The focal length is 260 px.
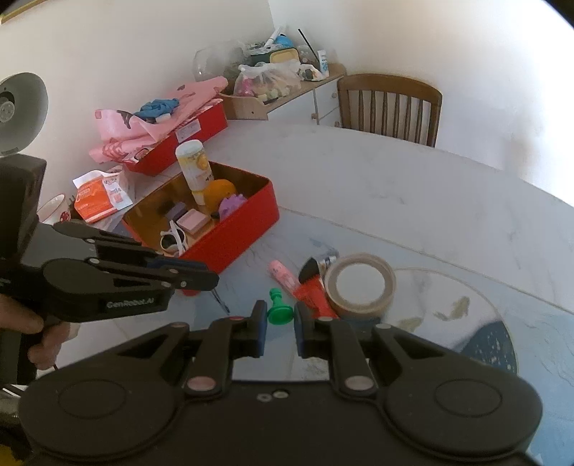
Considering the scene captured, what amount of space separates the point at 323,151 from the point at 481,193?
318 mm

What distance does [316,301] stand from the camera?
260 millimetres

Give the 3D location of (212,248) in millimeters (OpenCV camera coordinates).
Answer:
(-80, 4, 313)

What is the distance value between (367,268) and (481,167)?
369 millimetres

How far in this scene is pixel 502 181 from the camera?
362 millimetres

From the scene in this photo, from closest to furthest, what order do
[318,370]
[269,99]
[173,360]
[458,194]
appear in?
[173,360] < [318,370] < [458,194] < [269,99]

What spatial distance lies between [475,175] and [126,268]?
21.13 inches

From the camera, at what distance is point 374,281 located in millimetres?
267

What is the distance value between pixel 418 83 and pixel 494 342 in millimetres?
980

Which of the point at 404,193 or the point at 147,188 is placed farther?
the point at 147,188

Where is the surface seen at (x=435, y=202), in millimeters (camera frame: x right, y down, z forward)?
(239, -66, 359)

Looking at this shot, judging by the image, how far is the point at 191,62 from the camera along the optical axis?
750mm

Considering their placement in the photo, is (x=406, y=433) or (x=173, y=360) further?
(x=173, y=360)

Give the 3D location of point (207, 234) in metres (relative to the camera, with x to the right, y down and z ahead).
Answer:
(-0.084, -0.013, 0.299)

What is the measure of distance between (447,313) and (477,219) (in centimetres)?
17.9

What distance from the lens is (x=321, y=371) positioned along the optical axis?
23.0 cm

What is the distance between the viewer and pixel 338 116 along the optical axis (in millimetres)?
1066

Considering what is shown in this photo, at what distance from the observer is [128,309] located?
0.136 meters

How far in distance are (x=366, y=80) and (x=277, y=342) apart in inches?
42.34

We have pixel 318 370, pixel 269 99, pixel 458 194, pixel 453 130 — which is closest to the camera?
pixel 318 370

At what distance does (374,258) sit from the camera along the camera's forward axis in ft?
0.927

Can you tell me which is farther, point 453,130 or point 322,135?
point 453,130

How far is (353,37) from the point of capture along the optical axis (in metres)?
0.852
